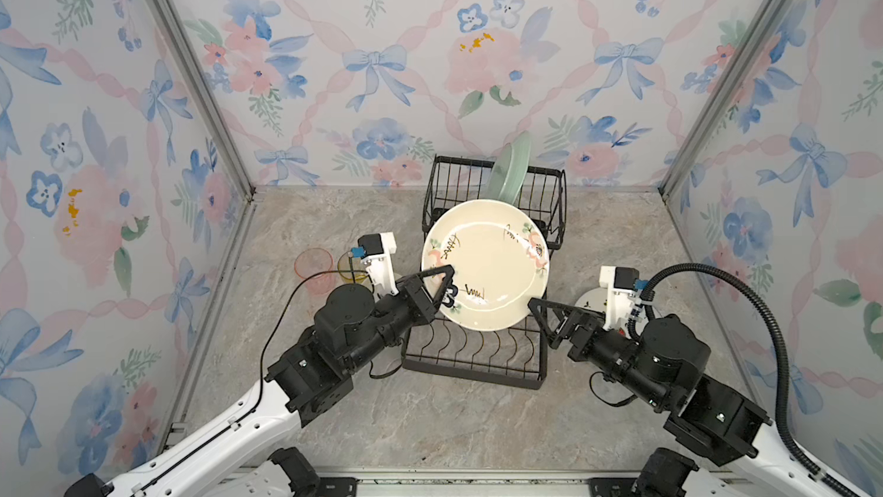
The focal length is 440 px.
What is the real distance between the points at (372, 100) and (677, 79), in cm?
71.5
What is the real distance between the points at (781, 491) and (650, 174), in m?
0.922
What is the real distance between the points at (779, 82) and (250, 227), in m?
1.248
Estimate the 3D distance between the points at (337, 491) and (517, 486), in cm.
31.6
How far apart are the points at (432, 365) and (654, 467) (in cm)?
41.6
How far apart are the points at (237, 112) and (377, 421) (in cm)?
79.2
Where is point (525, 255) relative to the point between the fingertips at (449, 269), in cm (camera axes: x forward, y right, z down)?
1.1, 11.9, -2.0
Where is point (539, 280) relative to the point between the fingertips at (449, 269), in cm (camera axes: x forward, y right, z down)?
0.4, 14.0, 1.7
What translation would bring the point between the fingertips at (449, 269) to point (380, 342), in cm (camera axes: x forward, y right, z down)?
-10.1, -9.4, 8.7
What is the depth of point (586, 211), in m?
1.186
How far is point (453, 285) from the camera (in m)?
0.667
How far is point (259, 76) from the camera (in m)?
0.998
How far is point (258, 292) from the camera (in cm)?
102.1
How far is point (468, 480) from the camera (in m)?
0.786
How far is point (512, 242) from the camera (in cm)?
68.4
